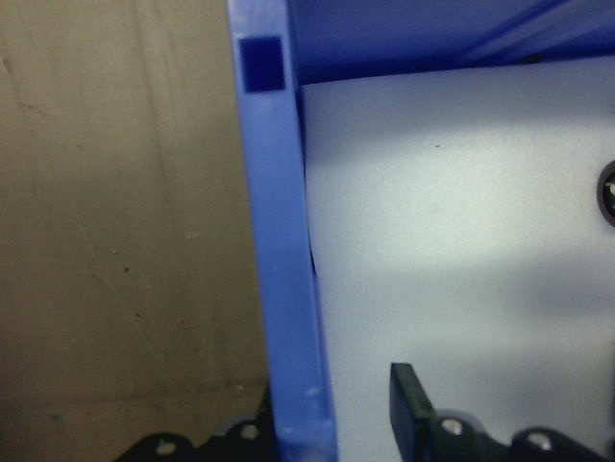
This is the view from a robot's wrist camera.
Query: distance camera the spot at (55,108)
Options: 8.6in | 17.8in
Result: 8.6in
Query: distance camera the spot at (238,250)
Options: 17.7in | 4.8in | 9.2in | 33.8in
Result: 9.2in
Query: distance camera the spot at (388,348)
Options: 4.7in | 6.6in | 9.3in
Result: 9.3in
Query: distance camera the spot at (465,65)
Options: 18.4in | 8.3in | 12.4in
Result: 8.3in
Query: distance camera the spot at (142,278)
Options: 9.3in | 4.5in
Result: 9.3in
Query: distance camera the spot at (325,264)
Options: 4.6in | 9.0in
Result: 9.0in
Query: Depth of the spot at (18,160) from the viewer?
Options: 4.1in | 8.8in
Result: 8.8in
